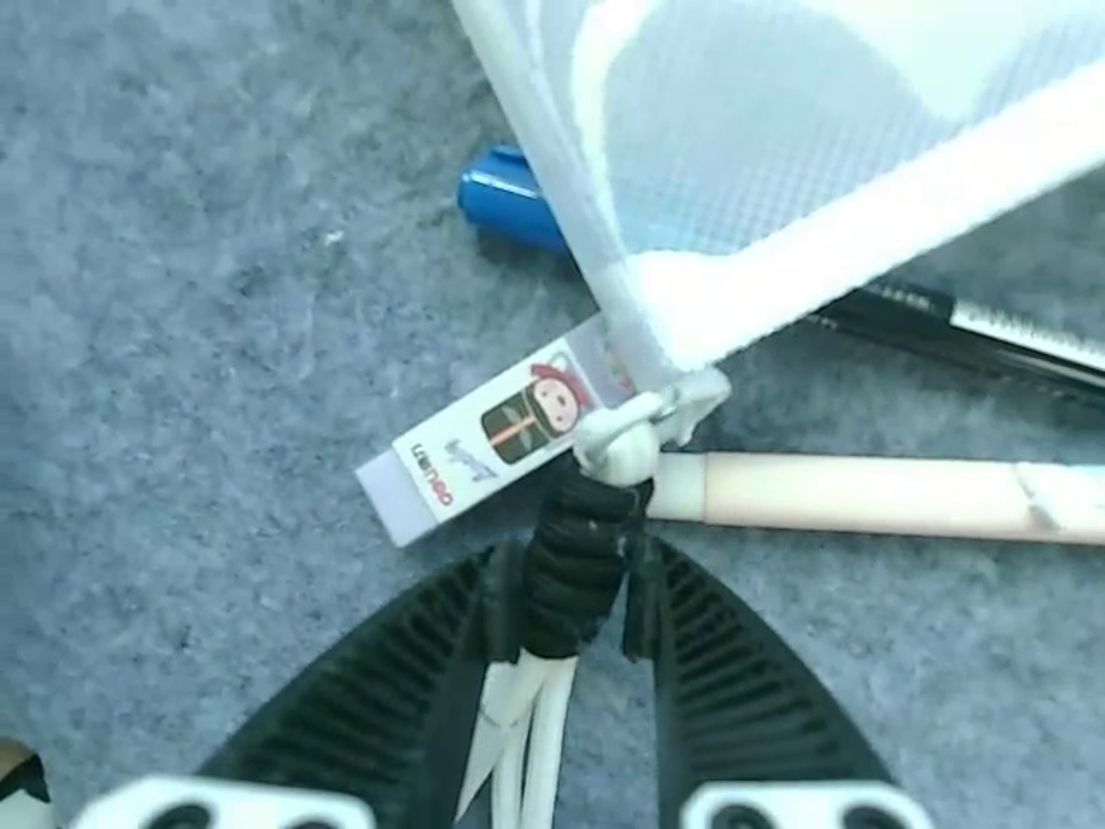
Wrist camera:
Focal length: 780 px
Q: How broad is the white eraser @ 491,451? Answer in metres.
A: Something like 0.016 m.
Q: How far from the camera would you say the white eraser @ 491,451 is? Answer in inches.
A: I'd say 5.0 in.
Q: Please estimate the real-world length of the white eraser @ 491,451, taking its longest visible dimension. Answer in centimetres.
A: That's around 4.7 cm.
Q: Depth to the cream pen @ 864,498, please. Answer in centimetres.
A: It's 12.4 cm away.
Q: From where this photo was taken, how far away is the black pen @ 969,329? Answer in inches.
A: 4.7 in or so.
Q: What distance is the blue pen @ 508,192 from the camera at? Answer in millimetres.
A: Roughly 127 mm from the viewpoint.
